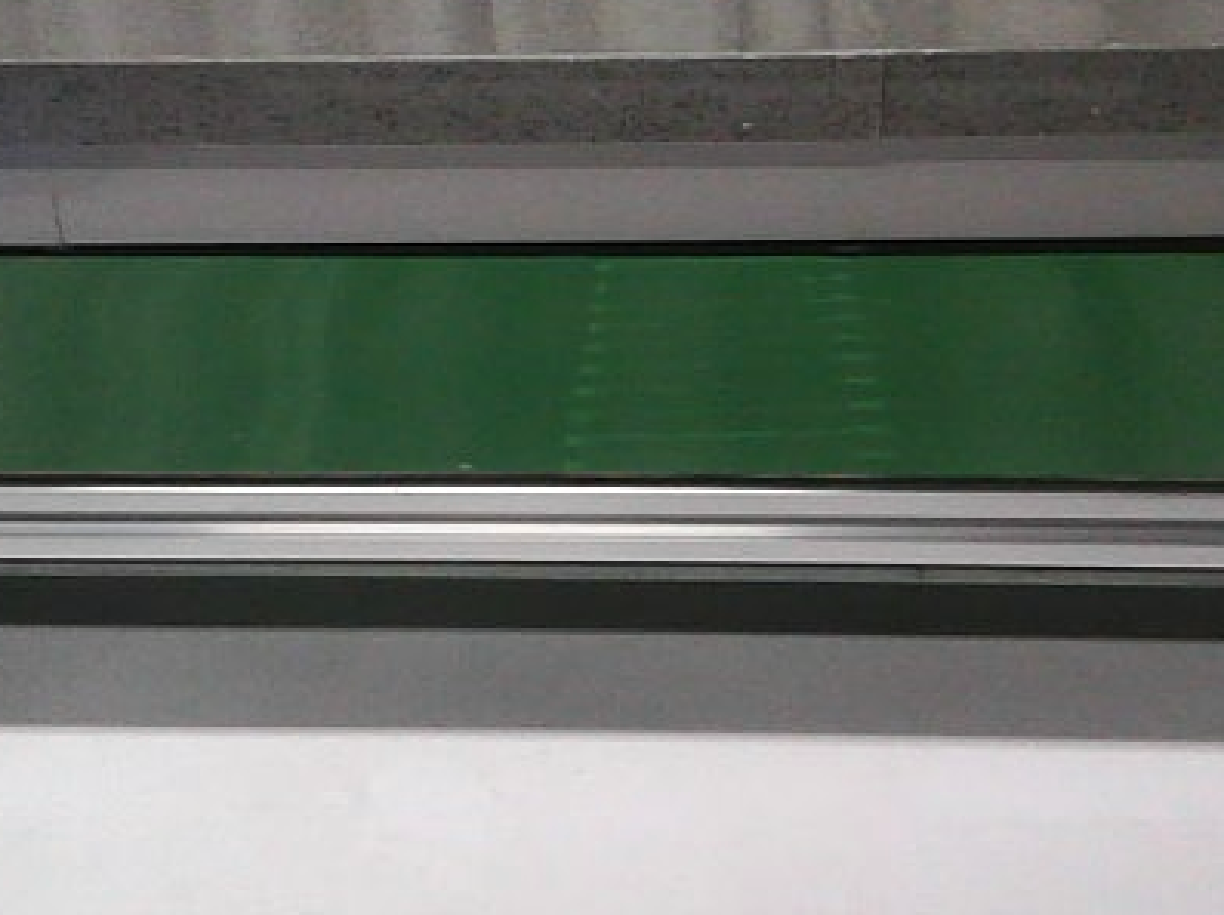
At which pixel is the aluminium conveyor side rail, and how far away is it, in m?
(436, 528), 0.367 m
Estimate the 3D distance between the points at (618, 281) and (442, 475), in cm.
12.9
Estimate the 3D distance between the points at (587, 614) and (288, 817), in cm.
10.5
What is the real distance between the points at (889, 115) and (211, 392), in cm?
35.3
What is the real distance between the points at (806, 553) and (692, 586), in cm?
7.7
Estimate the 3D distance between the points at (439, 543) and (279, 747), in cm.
6.6
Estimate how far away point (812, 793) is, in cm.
35.6
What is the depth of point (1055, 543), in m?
0.36
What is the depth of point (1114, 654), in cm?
40.3
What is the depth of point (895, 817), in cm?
34.8
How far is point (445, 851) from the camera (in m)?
0.34
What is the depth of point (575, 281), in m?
0.47
